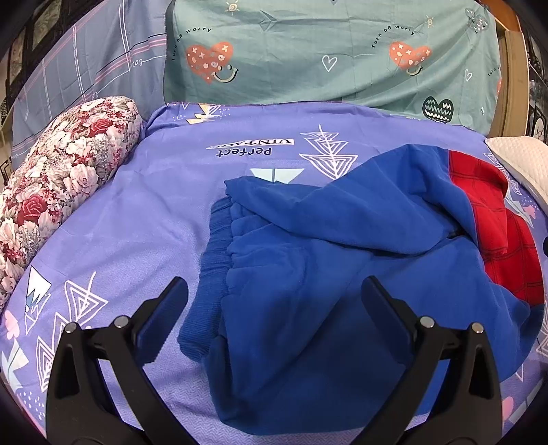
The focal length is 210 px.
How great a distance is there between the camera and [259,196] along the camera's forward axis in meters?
0.224

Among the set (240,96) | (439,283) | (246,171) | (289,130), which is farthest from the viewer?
(240,96)

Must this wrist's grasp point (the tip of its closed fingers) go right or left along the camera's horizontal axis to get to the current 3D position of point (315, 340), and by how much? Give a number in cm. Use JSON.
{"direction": "right", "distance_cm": 2.9}

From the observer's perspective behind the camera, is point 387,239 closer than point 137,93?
Yes

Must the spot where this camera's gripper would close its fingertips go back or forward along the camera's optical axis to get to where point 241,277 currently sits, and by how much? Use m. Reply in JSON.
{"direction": "forward", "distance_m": 0.034}

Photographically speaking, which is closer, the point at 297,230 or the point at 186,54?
the point at 297,230

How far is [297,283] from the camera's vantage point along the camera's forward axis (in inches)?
6.24

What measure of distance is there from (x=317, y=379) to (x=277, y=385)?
26 mm

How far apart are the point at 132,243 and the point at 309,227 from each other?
0.758 ft

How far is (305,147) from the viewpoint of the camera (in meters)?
0.374

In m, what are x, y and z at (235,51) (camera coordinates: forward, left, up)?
(0.436, 0.104, 0.454)

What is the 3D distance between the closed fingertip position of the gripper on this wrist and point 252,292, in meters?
0.033

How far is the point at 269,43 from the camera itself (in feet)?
1.379

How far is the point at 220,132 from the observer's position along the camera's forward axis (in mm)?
440

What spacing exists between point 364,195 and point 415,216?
0.060 m

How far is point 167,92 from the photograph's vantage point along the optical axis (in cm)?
52.3

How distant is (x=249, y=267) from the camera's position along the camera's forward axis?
17.0 cm

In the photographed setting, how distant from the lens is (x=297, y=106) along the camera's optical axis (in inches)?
20.06

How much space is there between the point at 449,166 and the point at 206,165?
37.9cm

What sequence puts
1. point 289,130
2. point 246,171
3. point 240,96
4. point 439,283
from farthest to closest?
1. point 240,96
2. point 289,130
3. point 246,171
4. point 439,283

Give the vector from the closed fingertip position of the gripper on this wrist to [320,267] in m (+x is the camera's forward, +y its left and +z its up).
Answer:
(0.038, -0.039, -0.006)

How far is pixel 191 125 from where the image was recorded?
475mm

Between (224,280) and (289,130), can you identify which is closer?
(224,280)

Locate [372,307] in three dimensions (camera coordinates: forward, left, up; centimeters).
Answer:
(9.3, -5.1, -4.6)

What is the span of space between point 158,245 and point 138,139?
44.8 cm

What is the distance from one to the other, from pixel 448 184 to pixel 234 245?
23.9 cm

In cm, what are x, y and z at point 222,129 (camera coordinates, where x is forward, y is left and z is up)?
(44.6, 12.0, 20.4)
